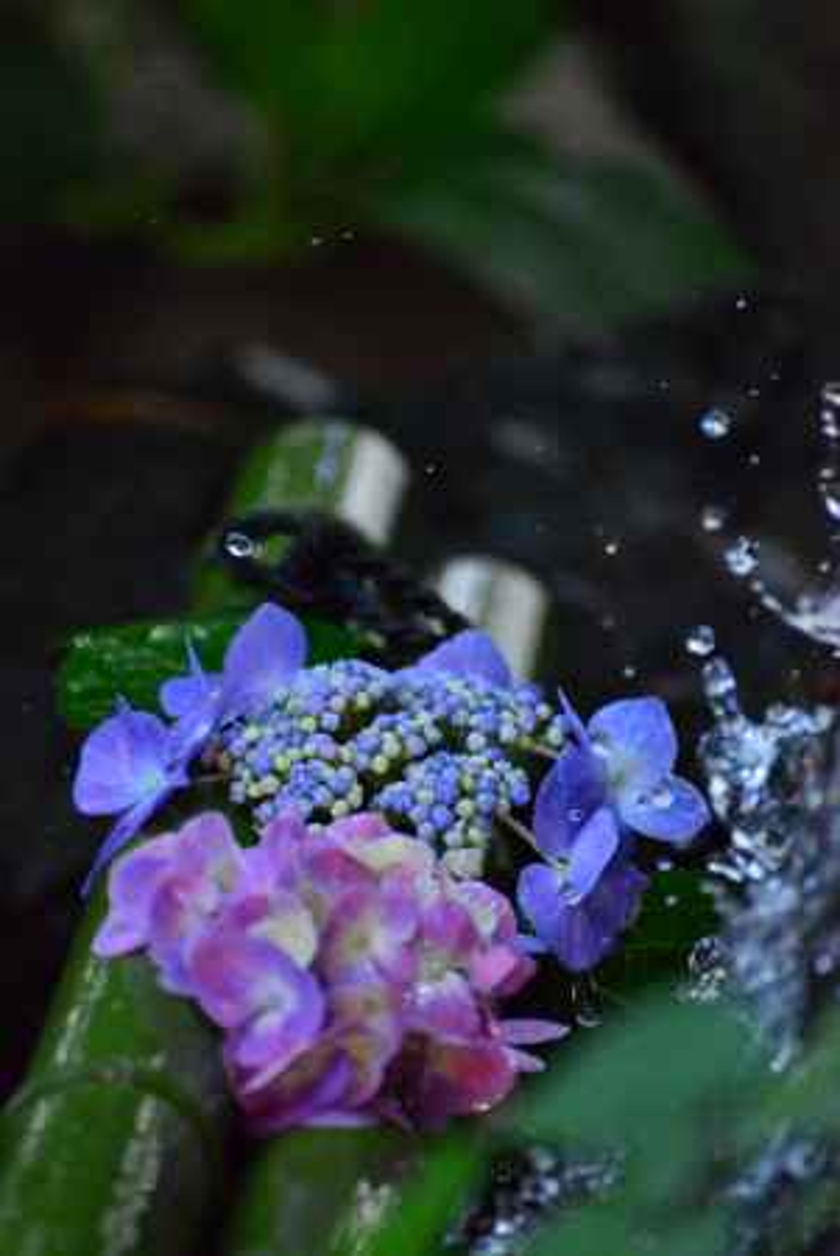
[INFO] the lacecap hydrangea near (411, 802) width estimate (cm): 14
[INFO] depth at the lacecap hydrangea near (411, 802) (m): 0.81
